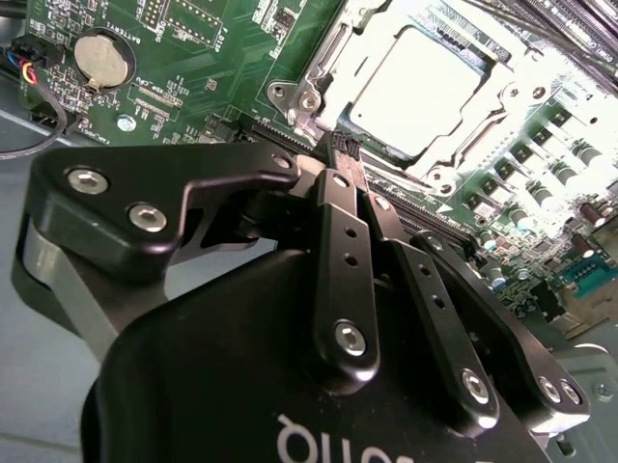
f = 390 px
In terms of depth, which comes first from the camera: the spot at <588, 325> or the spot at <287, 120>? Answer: The spot at <287, 120>.
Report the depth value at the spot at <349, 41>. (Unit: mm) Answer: Around 143 mm.
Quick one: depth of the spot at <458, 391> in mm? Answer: Around 70 mm.
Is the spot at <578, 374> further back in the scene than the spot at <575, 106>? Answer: Yes.
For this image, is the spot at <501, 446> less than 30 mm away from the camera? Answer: No.
